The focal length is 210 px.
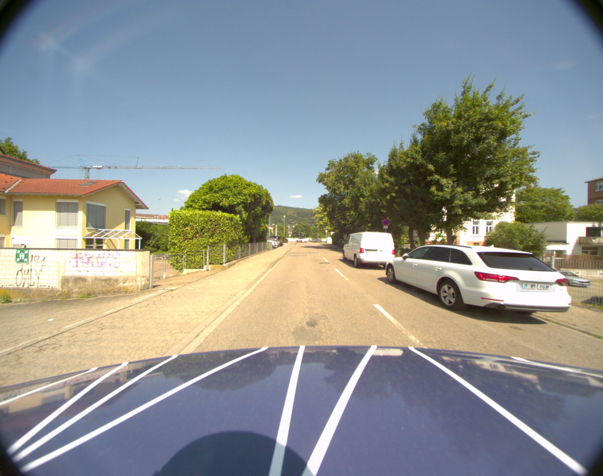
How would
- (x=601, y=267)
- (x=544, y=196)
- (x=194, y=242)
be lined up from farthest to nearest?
1. (x=544, y=196)
2. (x=601, y=267)
3. (x=194, y=242)

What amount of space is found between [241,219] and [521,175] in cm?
1347

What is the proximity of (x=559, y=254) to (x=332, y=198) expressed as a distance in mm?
32555

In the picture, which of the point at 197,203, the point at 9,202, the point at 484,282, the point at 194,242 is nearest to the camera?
the point at 484,282

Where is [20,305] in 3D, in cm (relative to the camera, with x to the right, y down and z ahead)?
(-788, 184, 592)

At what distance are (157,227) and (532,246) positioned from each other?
49.4 meters

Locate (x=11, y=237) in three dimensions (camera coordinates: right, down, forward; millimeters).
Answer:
(-25394, -207, 18430)

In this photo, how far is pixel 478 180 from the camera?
9508 millimetres

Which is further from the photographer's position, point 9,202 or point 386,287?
point 9,202

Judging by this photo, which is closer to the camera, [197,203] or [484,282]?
[484,282]

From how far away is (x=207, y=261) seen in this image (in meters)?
10.1

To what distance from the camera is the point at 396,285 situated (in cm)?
678

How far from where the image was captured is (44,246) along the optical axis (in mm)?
18541

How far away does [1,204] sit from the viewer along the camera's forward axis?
1791 cm

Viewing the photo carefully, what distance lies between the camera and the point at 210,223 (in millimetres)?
10186

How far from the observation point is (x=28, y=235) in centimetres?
1854

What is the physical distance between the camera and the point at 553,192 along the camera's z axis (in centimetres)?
5458

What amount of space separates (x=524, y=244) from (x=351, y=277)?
31.1m

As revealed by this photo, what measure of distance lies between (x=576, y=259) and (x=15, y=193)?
58817 mm

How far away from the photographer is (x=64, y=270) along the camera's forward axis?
597 centimetres

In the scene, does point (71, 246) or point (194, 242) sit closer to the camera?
point (194, 242)

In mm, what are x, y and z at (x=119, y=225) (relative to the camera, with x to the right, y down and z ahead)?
(-19255, -1540, 22314)

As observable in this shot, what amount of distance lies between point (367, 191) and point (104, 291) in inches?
863
